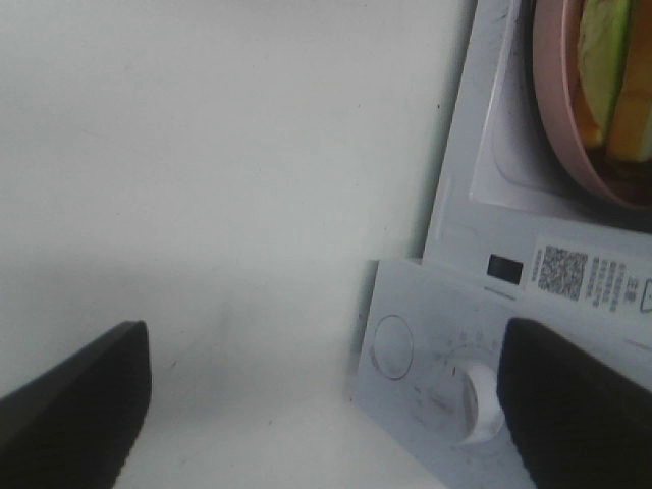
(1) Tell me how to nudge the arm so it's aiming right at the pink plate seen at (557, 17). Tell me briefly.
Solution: Shift 5 inches to the right and 3 inches up.
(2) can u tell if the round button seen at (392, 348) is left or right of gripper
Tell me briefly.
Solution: right
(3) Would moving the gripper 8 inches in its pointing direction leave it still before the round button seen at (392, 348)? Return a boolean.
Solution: False
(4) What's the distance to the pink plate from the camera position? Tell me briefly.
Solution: Estimated at 11 inches.
